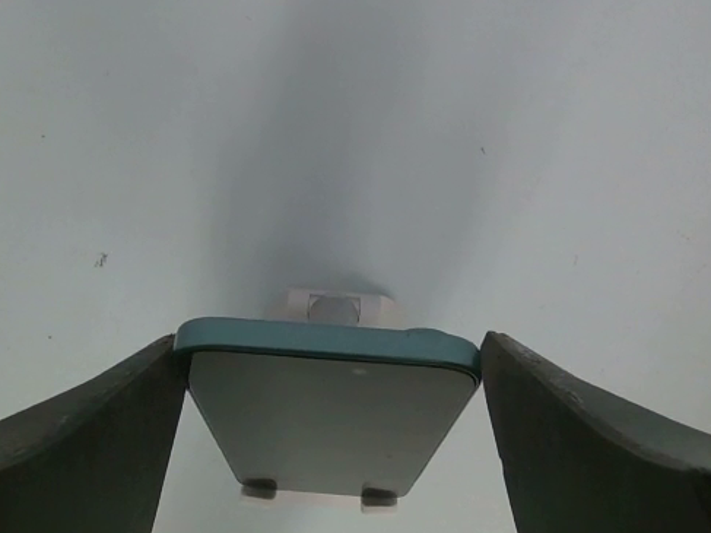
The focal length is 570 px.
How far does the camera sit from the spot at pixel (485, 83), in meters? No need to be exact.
Roughly 0.28m from the viewpoint.
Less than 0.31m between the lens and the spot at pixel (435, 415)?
Yes.
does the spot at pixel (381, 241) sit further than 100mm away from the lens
Yes.
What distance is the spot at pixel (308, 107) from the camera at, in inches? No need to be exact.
Its depth is about 11in.
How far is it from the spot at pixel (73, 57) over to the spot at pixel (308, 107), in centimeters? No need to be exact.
approx 12cm
